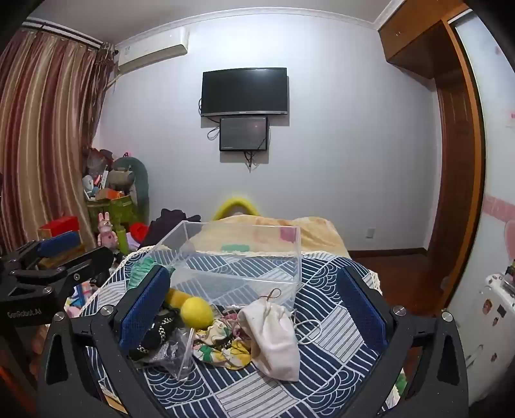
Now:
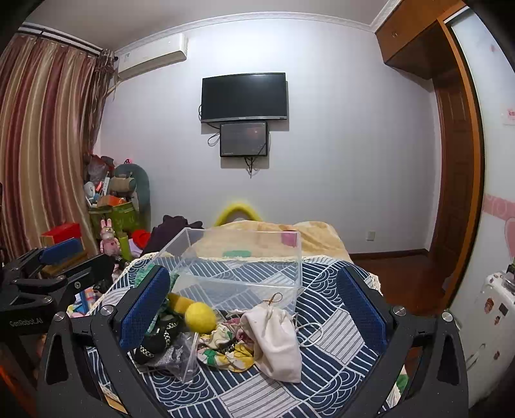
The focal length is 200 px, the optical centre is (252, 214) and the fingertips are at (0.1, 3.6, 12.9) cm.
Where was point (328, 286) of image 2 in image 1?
[327, 283]
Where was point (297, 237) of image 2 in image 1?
[296, 232]
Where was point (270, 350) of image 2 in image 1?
[268, 347]
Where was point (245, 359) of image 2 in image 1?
[241, 357]
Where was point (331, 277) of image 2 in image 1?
[330, 273]
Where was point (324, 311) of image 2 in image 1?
[323, 308]
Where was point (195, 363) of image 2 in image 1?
[191, 359]
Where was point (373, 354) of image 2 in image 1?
[373, 354]
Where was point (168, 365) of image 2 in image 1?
[163, 362]
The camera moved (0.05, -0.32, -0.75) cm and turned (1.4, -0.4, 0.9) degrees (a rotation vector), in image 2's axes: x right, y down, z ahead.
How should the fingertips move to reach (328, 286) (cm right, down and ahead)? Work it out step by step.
Match in image 1: (327, 283)
Lens distortion: too large to triangulate
Estimated depth: about 31.9 cm
Right of the camera: about 13.4 cm
Down from the camera: about 12.9 cm
Offset = (right, down, depth) - fingertips = (13.4, 12.9, 31.9) - (0.1, 3.6, 12.9) = (13.3, 9.3, 19.0) cm
If I closed now, would that point be between the fingertips? no
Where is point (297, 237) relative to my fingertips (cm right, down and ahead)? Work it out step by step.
Match in image 1: (296, 232)
Lens distortion: small
With the camera's turn undone = (296, 232) rotated by (-1.4, 0.4, -0.9) degrees = (298, 236)
Shift in x = 298 - 297 = 1 px, too small to triangulate
Estimated depth: about 38.2 cm
Right of the camera: about 8.9 cm
Down from the camera: about 4.6 cm
Offset = (right, down, depth) - fingertips = (8.9, 4.6, 38.2) - (0.1, 3.6, 12.9) = (8.8, 1.0, 25.3) cm
If I closed now, would that point be between the fingertips? no
